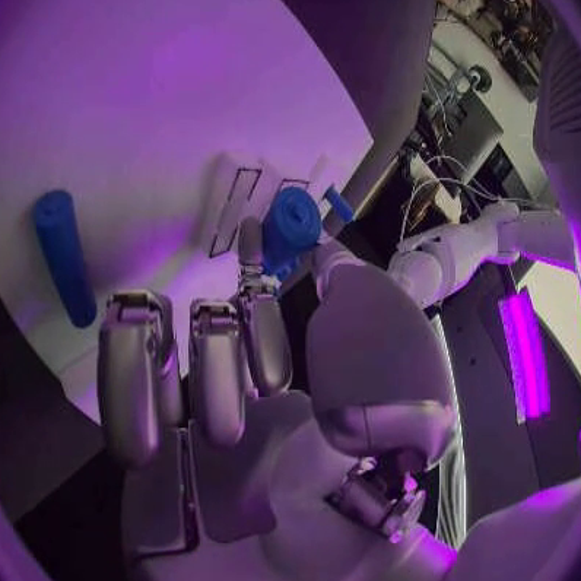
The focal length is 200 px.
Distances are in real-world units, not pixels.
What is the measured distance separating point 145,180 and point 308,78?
100 mm

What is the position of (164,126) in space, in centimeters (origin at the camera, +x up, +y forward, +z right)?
(5.0, 5.6, -4.8)

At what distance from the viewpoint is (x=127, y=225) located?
0.069m

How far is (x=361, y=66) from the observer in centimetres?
11.1

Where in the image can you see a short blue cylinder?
[291, 225]

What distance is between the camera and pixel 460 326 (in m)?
2.022

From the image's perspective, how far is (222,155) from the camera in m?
0.089

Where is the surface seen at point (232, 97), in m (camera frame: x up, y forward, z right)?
(0.069, 0.069, -0.026)

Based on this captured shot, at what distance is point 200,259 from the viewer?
5.41 inches

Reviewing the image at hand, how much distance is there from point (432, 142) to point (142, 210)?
0.824 m

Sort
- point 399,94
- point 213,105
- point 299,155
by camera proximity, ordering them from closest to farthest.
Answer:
point 213,105 < point 299,155 < point 399,94

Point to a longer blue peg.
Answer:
(63, 254)

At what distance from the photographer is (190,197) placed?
0.302 feet

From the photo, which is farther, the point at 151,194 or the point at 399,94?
the point at 399,94

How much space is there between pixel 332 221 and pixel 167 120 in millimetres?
410

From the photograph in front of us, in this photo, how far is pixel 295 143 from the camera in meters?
0.130

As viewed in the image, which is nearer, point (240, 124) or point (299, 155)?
point (240, 124)

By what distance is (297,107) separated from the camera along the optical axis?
103 mm

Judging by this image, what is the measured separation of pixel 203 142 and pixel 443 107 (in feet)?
5.108
